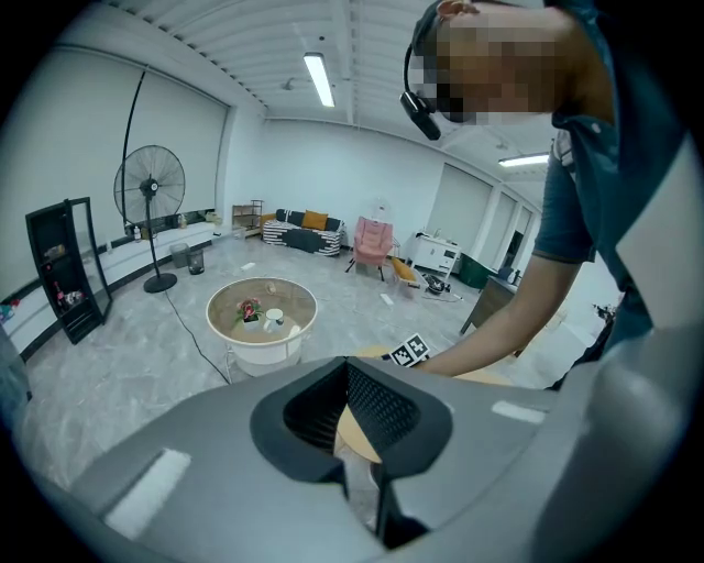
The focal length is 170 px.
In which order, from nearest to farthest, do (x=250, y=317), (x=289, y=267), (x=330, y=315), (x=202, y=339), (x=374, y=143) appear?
(x=250, y=317) < (x=202, y=339) < (x=330, y=315) < (x=289, y=267) < (x=374, y=143)

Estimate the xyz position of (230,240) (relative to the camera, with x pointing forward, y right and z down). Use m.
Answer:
(2.768, -2.314, -0.774)

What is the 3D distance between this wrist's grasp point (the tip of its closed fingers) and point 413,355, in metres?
0.389

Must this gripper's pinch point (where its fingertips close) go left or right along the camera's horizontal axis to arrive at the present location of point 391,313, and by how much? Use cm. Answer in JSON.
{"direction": "right", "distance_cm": 46.9}

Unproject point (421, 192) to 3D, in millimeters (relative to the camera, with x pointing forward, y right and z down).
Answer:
(3289, 1615, -1955)

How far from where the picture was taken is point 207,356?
88.2cm

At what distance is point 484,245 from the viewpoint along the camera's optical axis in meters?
3.827

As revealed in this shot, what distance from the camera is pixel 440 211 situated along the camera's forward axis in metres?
3.526

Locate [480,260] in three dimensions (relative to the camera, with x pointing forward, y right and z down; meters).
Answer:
(3.986, 3.710, -0.570)

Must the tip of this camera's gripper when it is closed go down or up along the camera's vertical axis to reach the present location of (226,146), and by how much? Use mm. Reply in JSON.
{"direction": "up", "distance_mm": 2444}

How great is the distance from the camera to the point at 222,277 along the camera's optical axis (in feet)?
5.695

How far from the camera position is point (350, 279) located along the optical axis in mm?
2462

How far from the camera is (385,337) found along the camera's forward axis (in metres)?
1.489

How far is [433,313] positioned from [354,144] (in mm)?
3592

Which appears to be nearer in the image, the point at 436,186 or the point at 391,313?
the point at 391,313

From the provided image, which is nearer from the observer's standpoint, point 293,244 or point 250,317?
point 250,317

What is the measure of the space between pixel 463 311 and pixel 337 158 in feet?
12.483

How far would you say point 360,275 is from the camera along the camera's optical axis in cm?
268.4

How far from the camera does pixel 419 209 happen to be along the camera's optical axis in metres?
3.433

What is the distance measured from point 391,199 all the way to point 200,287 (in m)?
3.702

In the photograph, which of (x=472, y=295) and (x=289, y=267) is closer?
(x=289, y=267)

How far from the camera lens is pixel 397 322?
67.82 inches

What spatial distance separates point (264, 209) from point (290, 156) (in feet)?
4.465

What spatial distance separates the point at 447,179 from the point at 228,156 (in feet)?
15.058

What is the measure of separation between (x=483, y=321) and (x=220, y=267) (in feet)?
10.816

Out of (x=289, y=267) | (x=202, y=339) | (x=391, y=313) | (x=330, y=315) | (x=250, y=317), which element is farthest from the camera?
(x=289, y=267)

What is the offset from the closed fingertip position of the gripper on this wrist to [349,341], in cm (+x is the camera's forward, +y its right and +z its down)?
(124.5, -1.2, 46.9)
